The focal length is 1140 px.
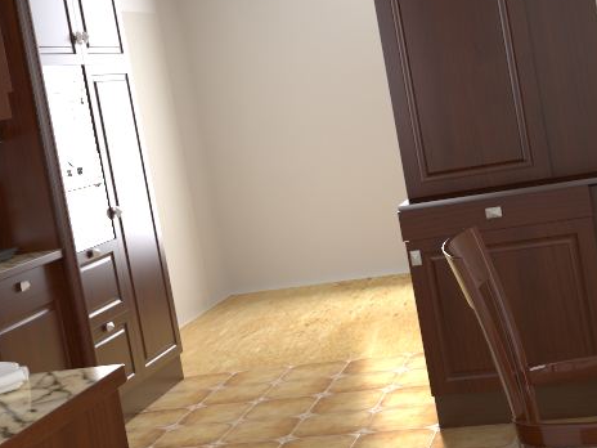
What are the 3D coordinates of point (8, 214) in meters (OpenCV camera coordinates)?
(-1.14, -0.04, 4.41)

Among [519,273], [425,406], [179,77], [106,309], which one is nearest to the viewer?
[519,273]

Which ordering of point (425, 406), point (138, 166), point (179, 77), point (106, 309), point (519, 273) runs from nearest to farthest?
point (519, 273) < point (425, 406) < point (106, 309) < point (138, 166) < point (179, 77)

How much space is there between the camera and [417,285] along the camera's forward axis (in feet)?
12.8

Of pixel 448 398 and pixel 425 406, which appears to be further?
pixel 425 406

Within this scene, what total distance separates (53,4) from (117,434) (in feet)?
10.1

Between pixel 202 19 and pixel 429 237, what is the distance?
4.18m

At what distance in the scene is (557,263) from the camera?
379 cm

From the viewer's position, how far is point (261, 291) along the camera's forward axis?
25.5ft

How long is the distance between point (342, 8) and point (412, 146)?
3577 millimetres

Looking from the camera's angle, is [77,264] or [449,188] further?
[77,264]

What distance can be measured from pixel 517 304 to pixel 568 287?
0.17m

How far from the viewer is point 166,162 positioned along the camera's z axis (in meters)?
7.10

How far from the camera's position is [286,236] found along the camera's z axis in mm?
7733

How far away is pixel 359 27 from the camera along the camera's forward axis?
7400 mm

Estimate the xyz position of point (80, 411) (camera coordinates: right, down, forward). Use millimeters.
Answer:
(-342, 293, 1778)

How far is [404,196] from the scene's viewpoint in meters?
7.49

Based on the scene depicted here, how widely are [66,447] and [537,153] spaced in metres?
2.54

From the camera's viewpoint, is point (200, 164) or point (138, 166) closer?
point (138, 166)

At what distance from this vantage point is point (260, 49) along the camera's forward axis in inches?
299

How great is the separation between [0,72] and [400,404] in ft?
9.70

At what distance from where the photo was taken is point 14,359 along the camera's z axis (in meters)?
3.98

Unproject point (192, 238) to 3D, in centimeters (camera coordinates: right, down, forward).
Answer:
(-69, 9, 735)
